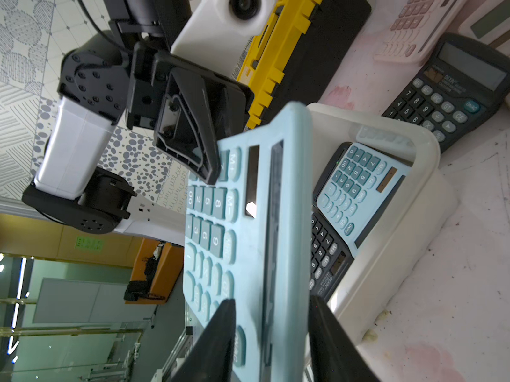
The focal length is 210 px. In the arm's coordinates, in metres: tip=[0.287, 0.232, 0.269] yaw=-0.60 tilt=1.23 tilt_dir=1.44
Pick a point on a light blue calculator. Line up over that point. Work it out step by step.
Light blue calculator: at (248, 227)
Where the gripper would land: (271, 308)
Gap right in the picture: about -0.003 m
Gap up in the picture: about 0.034 m
Picture right, in the arm's axes = (cos(yaw), sin(yaw)) = (cos(-0.60), sin(-0.60)) = (0.825, -0.565)
Picture up, in the arm's axes = (-sin(yaw), cos(yaw)) = (0.565, 0.825)
Move = gap right * picture right + gap up * picture up = -0.003 * (0.825, -0.565) + 0.034 * (0.565, 0.825) = (0.017, 0.030) m
Goal = tip + move = (0.287, 0.232) + (0.017, 0.030) = (0.304, 0.262) m
Length of the move = sqrt(0.017^2 + 0.030^2) = 0.034 m
Lined up before moving (within 0.02 m)? 0.034 >= 0.02, so no
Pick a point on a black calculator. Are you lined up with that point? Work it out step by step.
Black calculator: at (458, 90)
Where the gripper would land: (271, 308)
Gap right in the picture: about 0.092 m
Gap up in the picture: about 0.232 m
Picture right, in the arm's axes = (cos(yaw), sin(yaw)) = (cos(-0.60), sin(-0.60)) = (0.825, -0.565)
Picture up, in the arm's axes = (-sin(yaw), cos(yaw)) = (0.565, 0.825)
Move = gap right * picture right + gap up * picture up = 0.092 * (0.825, -0.565) + 0.232 * (0.565, 0.825) = (0.207, 0.139) m
Goal = tip + move = (0.287, 0.232) + (0.207, 0.139) = (0.494, 0.371) m
Length of the move = sqrt(0.207^2 + 0.139^2) = 0.249 m
Lined up (within 0.02 m)? 0.249 >= 0.02, so no
